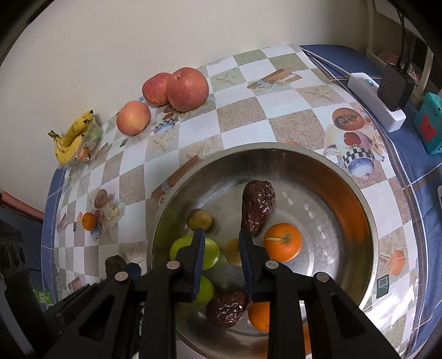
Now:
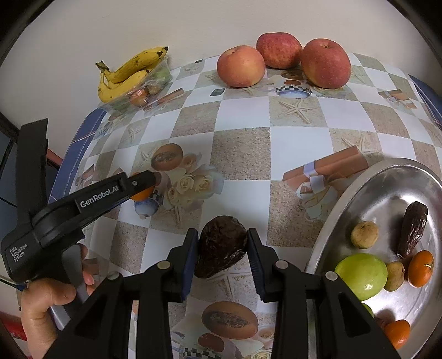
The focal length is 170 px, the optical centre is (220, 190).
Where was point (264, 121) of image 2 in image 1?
[141, 160]
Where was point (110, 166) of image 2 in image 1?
[75, 212]
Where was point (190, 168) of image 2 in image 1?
[111, 203]
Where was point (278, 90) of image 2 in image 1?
[156, 128]
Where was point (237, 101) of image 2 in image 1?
[132, 147]
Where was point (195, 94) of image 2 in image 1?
[113, 147]
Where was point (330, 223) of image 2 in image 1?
[156, 219]
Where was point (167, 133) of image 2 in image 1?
[99, 182]
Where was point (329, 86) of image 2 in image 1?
[189, 108]
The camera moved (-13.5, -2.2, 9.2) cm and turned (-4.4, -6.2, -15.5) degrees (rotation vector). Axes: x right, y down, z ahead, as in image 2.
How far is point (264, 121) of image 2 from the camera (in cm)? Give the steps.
In image 1: (141, 160)
Lens distortion: too large to triangulate
Depth ≈ 18.2 cm
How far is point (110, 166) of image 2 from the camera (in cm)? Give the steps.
In image 1: (75, 212)
Lens distortion: too large to triangulate
Depth ≈ 26.5 cm
